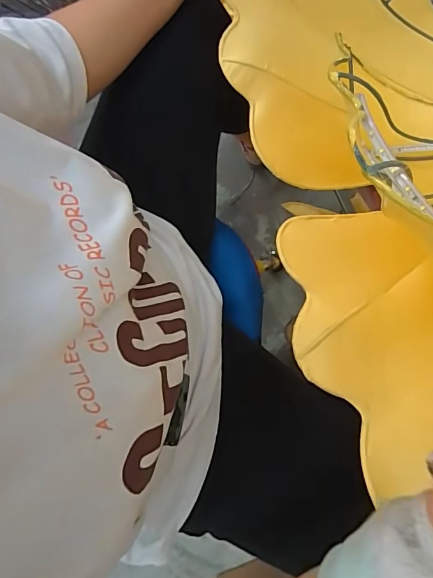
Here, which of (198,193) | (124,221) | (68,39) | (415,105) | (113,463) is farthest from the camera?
(198,193)

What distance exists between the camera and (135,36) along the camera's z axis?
402mm

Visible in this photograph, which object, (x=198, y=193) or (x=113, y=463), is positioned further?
(x=198, y=193)

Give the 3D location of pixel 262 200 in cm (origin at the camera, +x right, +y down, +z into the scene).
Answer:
(10.8, -21.3, 89.8)

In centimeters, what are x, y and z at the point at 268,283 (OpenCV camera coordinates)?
(11.9, -2.9, 89.9)

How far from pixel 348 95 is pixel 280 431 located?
0.382m

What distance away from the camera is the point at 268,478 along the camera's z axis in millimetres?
490

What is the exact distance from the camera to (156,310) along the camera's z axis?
1.154ft

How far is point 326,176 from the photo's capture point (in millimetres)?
455

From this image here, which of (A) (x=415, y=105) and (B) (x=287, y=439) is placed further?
(B) (x=287, y=439)

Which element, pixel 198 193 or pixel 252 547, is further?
pixel 198 193

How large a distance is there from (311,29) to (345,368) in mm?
381

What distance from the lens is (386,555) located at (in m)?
0.210

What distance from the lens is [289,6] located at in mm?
394

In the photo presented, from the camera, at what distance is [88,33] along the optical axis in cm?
39.5

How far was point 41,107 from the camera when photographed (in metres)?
0.342

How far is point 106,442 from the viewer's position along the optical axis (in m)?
0.247

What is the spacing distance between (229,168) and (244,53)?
51.7 cm

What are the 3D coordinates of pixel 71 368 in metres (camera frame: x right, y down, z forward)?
(-0.076, 0.036, 0.251)

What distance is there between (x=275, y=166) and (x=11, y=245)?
274mm

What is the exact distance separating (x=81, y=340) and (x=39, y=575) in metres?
0.098

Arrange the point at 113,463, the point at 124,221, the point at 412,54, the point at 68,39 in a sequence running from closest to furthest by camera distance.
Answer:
the point at 113,463
the point at 124,221
the point at 68,39
the point at 412,54

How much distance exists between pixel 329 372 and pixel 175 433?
0.494 feet
